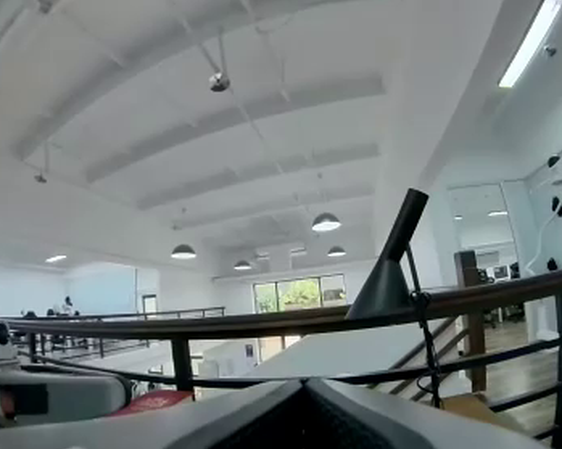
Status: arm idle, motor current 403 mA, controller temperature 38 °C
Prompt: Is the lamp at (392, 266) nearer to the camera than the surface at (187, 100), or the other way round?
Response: lamp at (392, 266)

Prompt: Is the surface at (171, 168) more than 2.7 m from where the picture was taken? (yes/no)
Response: yes

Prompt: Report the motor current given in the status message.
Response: The motor current is 403 mA.

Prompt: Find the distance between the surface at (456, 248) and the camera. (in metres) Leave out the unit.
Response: 2.80

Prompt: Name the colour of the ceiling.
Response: White

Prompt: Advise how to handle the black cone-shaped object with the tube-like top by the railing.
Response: Grip it firmly and mind the dangling cord.

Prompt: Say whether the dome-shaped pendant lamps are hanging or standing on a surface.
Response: The dome-shaped pendant lamps are hanging from the ceiling.

